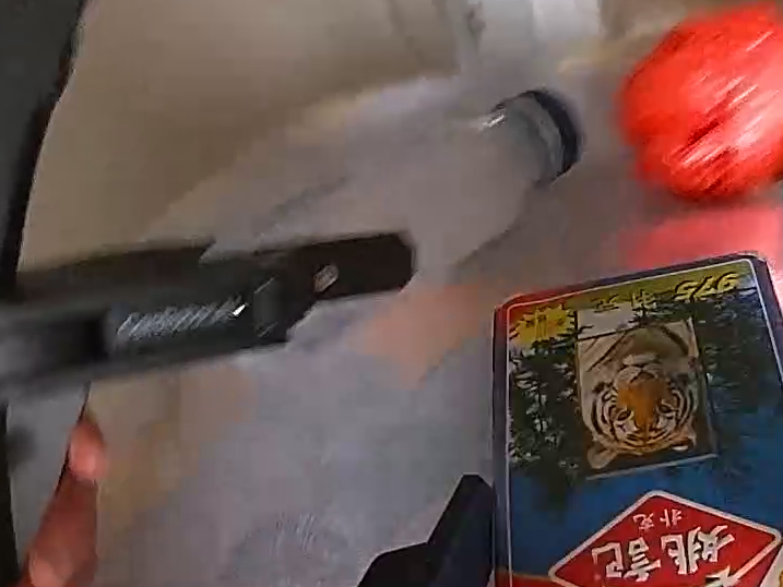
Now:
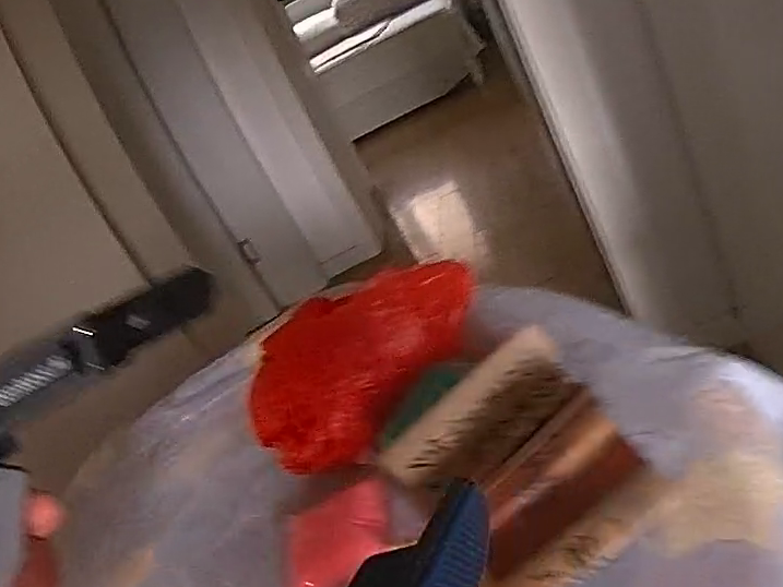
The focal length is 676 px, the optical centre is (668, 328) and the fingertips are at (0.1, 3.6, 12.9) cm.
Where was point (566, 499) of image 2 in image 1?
out of view
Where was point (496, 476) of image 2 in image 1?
out of view
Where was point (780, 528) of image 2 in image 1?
out of view
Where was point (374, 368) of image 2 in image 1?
out of view
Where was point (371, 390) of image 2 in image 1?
out of view
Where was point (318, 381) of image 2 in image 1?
[726, 90]
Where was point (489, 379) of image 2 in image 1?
out of view
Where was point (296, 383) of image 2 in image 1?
[697, 83]
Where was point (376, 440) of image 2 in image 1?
[778, 180]
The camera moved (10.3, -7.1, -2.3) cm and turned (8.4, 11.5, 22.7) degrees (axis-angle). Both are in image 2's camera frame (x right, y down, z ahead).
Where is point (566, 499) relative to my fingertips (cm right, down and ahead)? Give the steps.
Same point in image 1: out of view, so can't triangulate
Estimated depth ≈ 23.6 cm
Right of the camera ≈ -3.7 cm
Down from the camera ≈ 6.1 cm
From the fingertips = (right, down, depth) − fingertips = (-3.7, 6.1, 23.6) − (0.1, 3.6, 12.9) = (-3.8, 2.5, 10.7) cm
Would closing now pinch that exact spot? no
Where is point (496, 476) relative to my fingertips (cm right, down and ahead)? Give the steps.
Same point in image 1: out of view, so can't triangulate
Estimated depth ≈ 23.5 cm
Right of the camera ≈ -6.2 cm
Down from the camera ≈ 5.3 cm
From the fingertips = (right, down, depth) − fingertips = (-6.2, 5.3, 23.5) − (0.1, 3.6, 12.9) = (-6.3, 1.7, 10.6) cm
Would closing now pinch that exact spot? no
